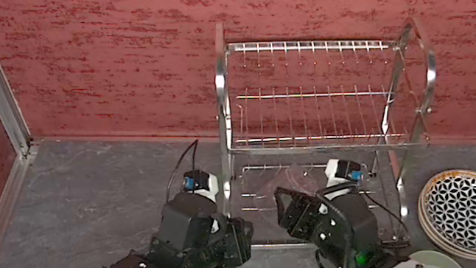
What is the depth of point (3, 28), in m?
1.046
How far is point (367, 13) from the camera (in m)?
1.006
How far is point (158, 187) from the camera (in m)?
1.153
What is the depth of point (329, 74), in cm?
112.9
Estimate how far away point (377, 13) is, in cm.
100.7
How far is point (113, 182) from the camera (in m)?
1.161
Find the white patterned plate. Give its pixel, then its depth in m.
(457, 208), 1.090 m
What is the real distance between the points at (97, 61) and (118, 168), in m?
0.234
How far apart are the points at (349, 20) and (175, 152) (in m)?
0.477
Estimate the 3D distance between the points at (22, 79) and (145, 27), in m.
0.315
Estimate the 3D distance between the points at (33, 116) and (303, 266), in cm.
70.3
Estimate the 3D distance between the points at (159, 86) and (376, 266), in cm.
63.4
